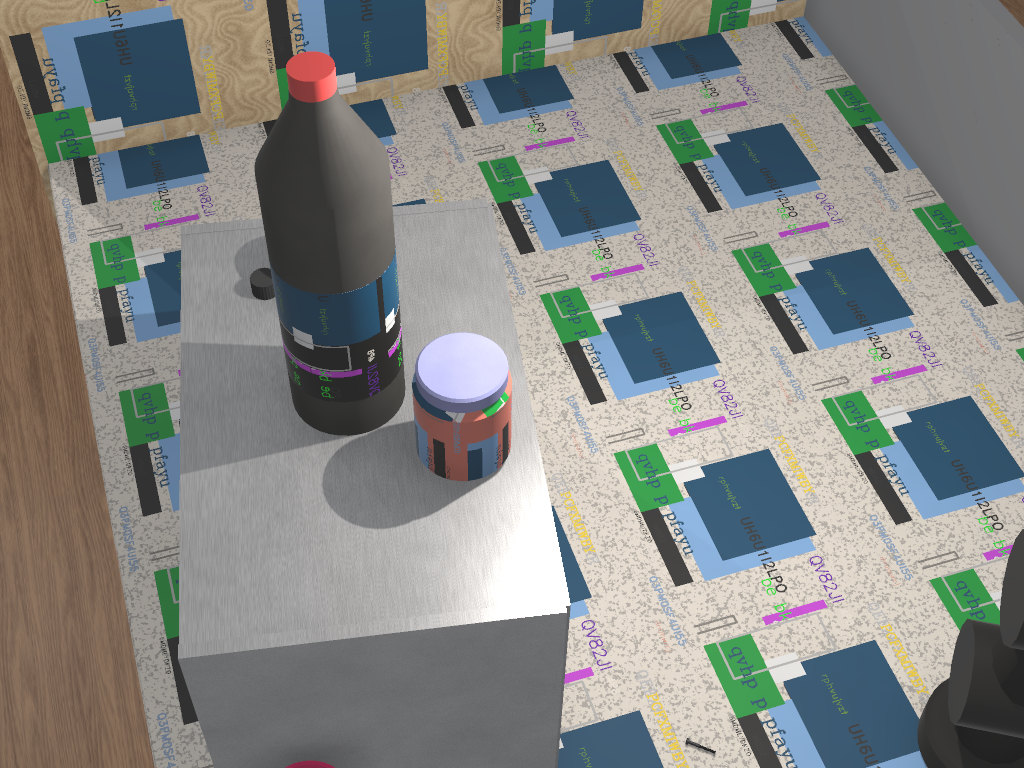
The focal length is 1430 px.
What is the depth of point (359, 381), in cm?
104.4
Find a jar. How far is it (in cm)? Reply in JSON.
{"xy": [462, 406], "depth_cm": 99.3}
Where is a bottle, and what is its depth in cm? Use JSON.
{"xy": [332, 255], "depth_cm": 94.2}
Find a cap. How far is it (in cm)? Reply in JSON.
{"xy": [262, 284], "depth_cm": 116.8}
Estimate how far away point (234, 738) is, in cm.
106.0
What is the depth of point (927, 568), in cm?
132.6
